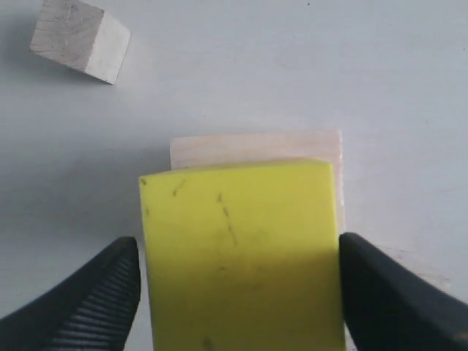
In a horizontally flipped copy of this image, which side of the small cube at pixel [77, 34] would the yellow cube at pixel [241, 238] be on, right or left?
left
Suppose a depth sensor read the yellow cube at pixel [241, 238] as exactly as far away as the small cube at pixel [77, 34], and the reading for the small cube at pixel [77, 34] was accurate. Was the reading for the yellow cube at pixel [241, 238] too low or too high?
too high
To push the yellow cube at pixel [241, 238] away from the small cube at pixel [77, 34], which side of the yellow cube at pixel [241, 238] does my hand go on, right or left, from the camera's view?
left
